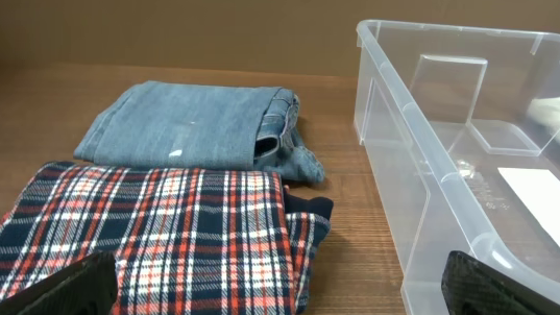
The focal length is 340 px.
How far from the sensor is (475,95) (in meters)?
0.469

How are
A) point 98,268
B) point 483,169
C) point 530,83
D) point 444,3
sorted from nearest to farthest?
point 98,268
point 483,169
point 530,83
point 444,3

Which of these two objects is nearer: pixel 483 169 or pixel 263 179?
pixel 263 179

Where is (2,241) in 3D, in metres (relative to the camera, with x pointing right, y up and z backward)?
(-0.203, -0.061, -0.248)

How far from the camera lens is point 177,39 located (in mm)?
576

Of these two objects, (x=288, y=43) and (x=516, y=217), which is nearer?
(x=516, y=217)

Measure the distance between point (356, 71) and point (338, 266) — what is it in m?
0.416

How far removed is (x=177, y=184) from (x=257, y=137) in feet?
0.304

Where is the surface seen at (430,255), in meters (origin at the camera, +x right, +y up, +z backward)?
(0.098, -0.064, -0.222)

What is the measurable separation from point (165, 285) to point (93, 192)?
0.116m

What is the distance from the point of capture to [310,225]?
0.262m

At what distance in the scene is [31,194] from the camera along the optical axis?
11.04 inches

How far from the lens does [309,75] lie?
61.0 centimetres

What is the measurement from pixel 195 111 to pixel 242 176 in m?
0.135

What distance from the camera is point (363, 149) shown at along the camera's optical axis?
0.434m

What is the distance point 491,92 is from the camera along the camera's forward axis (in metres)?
0.467

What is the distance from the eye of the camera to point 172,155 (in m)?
0.339

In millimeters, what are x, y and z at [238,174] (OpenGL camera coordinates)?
(-37, -15, -305)

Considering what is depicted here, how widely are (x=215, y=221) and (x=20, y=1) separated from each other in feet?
1.808

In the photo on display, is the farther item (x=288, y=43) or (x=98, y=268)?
(x=288, y=43)

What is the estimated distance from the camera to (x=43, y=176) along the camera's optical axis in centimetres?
29.6

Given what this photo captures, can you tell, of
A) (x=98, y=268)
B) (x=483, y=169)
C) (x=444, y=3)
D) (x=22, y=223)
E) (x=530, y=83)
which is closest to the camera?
(x=98, y=268)

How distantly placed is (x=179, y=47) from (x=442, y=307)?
0.546m
